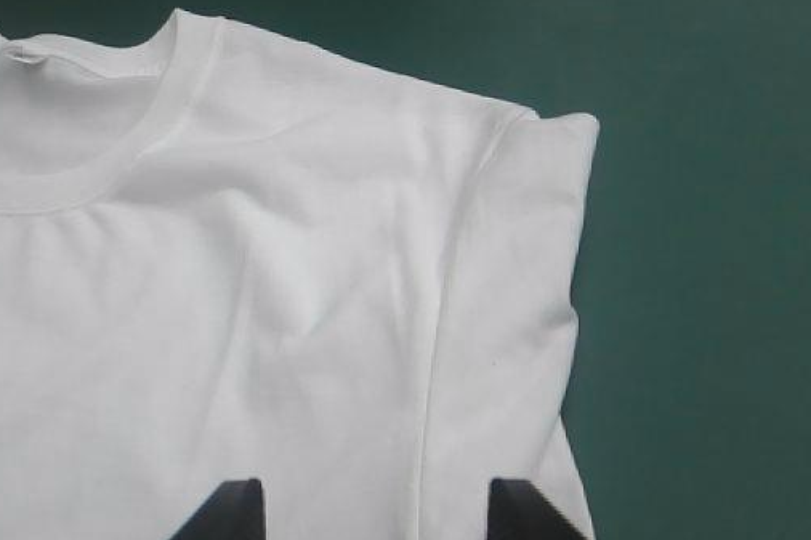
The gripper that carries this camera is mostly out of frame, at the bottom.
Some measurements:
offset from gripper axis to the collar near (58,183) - 0.150 m to the left / 0.002 m up
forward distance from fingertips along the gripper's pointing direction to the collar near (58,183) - 0.287 m
